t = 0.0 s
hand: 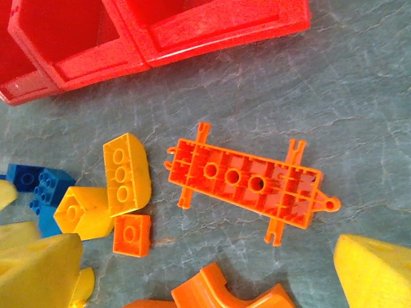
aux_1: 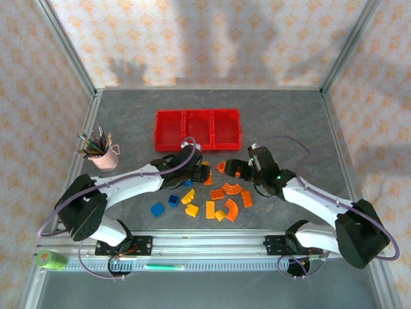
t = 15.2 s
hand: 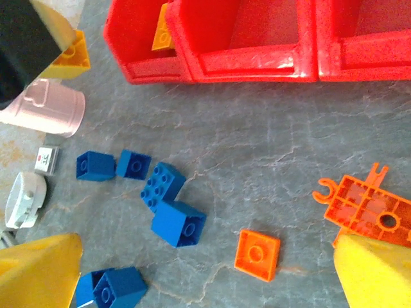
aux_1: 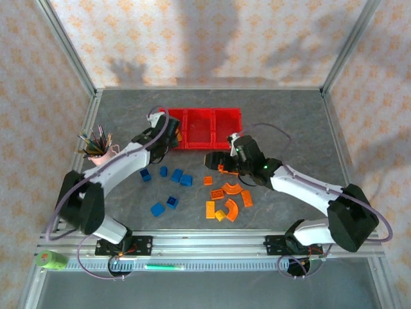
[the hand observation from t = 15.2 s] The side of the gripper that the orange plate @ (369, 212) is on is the right.
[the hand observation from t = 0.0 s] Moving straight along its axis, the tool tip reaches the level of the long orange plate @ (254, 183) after 5.8 cm.
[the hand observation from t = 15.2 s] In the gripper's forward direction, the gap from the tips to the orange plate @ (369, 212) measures 5.8 cm.
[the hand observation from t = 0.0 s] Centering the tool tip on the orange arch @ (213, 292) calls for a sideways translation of 0.3 cm right.
